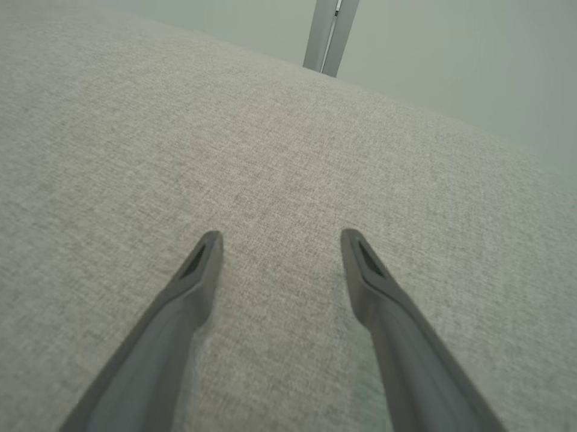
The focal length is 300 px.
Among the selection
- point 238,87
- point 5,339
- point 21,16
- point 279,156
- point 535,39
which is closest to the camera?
point 5,339

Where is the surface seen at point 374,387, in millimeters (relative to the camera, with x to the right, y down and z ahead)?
(26, 52, 91)

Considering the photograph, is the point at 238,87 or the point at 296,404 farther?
the point at 238,87

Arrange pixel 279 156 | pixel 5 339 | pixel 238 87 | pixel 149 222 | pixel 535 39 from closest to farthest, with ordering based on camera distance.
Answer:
1. pixel 5 339
2. pixel 149 222
3. pixel 279 156
4. pixel 238 87
5. pixel 535 39

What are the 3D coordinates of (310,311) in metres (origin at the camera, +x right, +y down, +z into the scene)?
(0.007, 0.033, 0.102)

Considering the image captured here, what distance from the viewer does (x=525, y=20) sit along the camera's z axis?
0.458 metres

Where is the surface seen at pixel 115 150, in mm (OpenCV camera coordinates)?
(-82, -31, 134)

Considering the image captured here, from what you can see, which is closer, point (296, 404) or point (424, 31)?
point (296, 404)

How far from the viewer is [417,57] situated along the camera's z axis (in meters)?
0.543

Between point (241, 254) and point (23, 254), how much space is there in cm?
7.4

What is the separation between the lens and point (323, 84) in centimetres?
25.2

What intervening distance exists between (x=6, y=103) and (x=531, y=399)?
0.870 feet

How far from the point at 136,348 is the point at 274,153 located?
11.8cm

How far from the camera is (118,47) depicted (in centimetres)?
22.1

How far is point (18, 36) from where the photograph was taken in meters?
0.206

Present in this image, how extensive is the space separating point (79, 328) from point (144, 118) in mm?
114

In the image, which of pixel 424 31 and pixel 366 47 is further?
pixel 366 47

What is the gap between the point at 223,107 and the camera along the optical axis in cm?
18.0

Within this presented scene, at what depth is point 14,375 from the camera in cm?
7.2

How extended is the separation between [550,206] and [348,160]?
13.0cm

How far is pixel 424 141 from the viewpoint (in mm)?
211

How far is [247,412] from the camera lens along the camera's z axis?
0.079 metres

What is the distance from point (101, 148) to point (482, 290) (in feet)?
0.587
